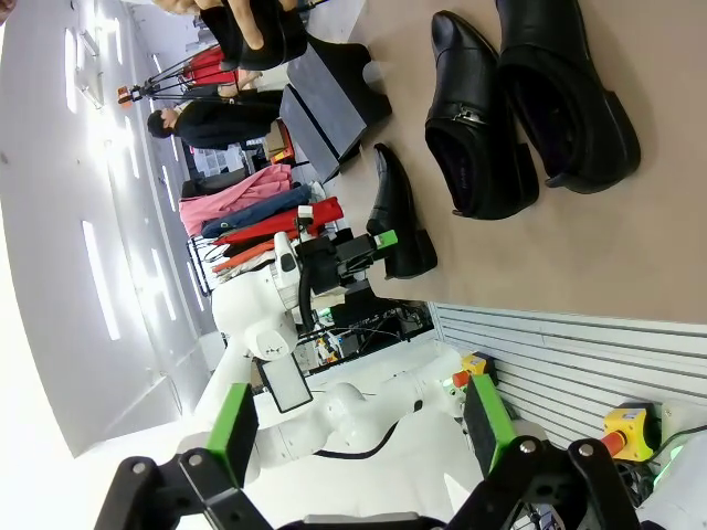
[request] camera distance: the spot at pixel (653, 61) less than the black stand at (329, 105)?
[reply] yep
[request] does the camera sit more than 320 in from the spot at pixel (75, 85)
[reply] nope
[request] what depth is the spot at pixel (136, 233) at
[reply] 4.79 m
